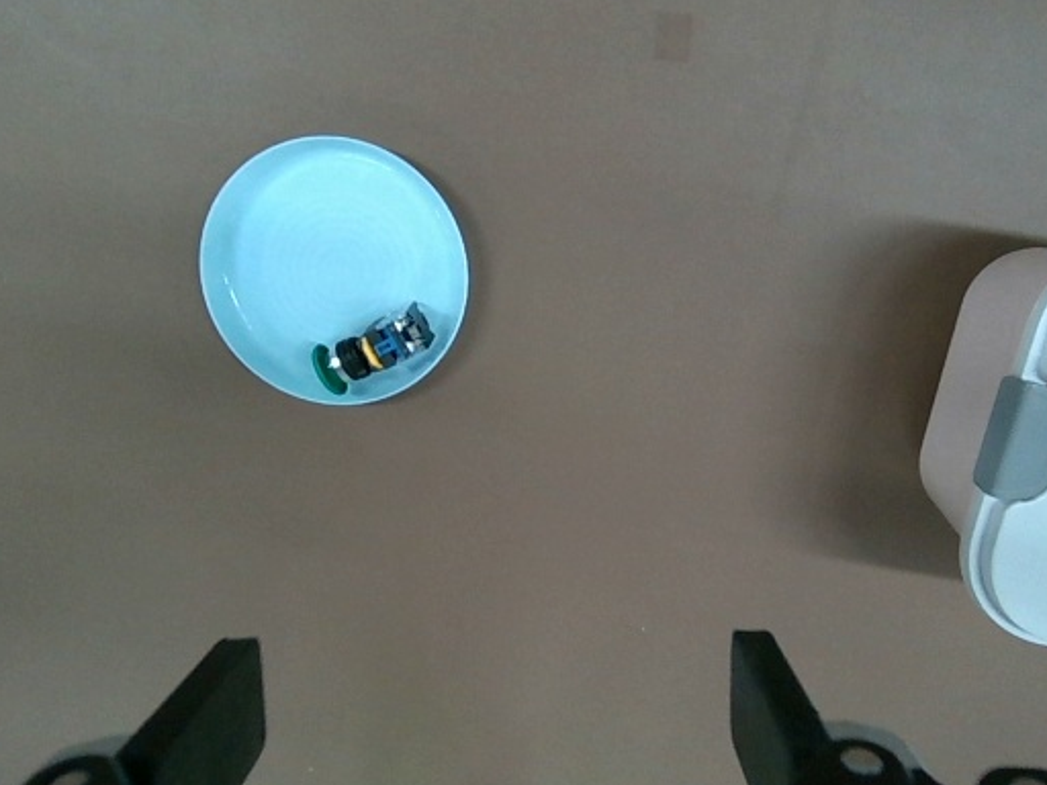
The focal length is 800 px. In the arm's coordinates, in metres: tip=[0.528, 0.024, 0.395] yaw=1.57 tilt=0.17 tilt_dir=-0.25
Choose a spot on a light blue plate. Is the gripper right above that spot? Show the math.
Light blue plate: pixel (326, 234)
Where the gripper would land: (560, 295)
Gap right in the picture: about -0.162 m
Gap up in the picture: about 0.046 m
Picture right, in the arm's axes = (cos(yaw), sin(yaw)) = (cos(1.57), sin(1.57)) = (0.001, 1.000)
Picture up, in the arm's axes = (-sin(yaw), cos(yaw)) = (-1.000, 0.001)
Move = gap right * picture right + gap up * picture up = -0.162 * (0.001, 1.000) + 0.046 * (-1.000, 0.001) = (-0.046, -0.162) m
Target = tip + move = (0.528, 0.024) + (-0.046, -0.162) = (0.482, -0.138) m
Length of the move = sqrt((-0.046)^2 + (-0.162)^2) = 0.168 m
Lined up (within 0.02 m)? 0.168 >= 0.02, so no
